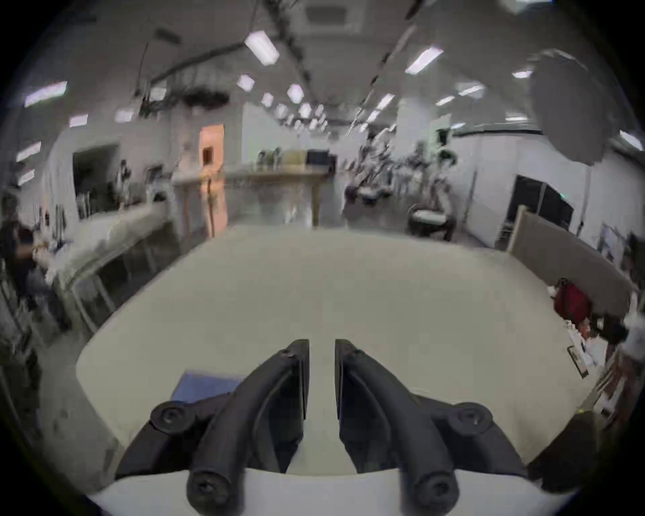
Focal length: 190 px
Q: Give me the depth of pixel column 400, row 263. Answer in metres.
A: 0.798
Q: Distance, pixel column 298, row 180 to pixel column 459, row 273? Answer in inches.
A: 59.7
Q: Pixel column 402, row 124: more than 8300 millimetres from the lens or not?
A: Nope.
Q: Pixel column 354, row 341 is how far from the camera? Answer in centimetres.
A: 43.0
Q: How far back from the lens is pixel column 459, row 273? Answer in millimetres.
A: 734
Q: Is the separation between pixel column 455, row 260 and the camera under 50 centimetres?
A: Nope.
